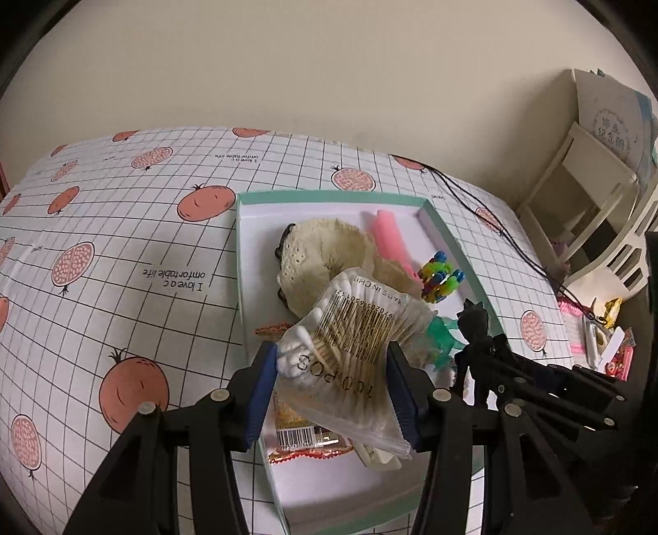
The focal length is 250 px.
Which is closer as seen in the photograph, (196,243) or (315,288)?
(315,288)

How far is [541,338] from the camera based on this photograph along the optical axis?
0.252 meters

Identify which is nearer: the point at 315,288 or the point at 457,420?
the point at 457,420

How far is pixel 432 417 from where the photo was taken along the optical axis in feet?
0.229

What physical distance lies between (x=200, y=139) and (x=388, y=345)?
428 millimetres

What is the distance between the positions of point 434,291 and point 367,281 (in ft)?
0.405

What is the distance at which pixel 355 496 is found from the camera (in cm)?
13.0

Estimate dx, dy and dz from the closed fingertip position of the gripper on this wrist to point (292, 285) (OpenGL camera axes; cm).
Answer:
(-2.3, 3.3, -3.7)

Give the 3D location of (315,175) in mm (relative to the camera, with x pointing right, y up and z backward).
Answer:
(-17, 148, -324)

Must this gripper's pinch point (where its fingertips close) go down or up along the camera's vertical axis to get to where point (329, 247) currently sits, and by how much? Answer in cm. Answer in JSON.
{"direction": "up", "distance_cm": 6.1}

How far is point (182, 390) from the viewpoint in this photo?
15.0 cm

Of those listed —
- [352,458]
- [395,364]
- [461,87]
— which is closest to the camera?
[395,364]

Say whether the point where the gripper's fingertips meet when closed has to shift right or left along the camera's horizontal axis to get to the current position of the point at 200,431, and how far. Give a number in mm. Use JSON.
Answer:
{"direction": "left", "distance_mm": 37}

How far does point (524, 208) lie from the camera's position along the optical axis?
47.7 centimetres

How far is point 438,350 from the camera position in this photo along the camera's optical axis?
0.646ft

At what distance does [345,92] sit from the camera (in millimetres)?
362

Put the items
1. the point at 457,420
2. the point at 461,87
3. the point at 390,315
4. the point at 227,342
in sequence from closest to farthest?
the point at 457,420 < the point at 390,315 < the point at 227,342 < the point at 461,87

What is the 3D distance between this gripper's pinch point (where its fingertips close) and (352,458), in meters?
0.093

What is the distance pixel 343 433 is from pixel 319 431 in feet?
0.092

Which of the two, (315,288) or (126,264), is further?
(126,264)

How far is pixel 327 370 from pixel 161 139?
1.556 feet

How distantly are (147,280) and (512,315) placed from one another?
16.24 inches

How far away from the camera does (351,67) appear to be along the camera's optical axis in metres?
0.322

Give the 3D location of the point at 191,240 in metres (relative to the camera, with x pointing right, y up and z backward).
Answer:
(-0.136, 0.043, -0.224)

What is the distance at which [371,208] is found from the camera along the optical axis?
28.8 cm

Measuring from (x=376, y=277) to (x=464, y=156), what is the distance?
450 mm

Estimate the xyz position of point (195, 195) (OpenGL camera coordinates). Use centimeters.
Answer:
(-15.8, 10.5, -26.0)
